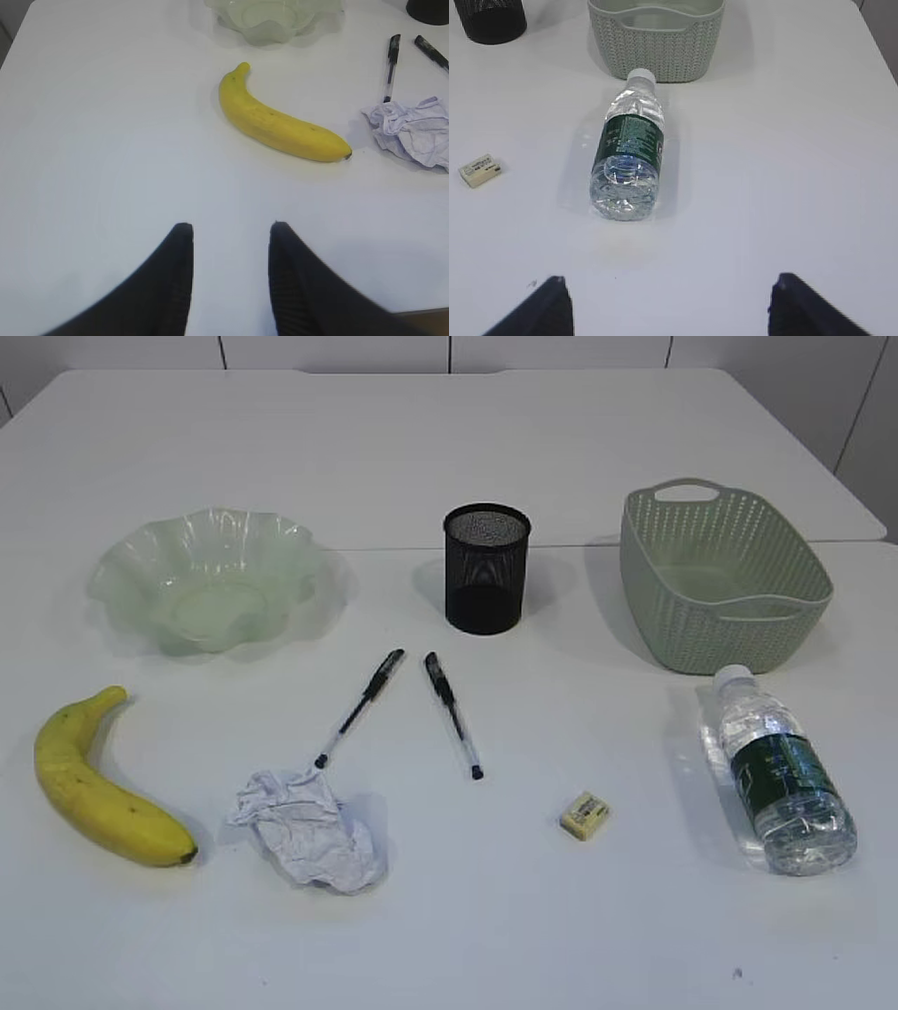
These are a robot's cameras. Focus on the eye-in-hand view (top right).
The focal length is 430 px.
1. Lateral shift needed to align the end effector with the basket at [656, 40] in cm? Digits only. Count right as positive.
-0.6
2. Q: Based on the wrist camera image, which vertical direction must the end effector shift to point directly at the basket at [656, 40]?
up
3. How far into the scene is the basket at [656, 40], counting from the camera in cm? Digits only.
46.7
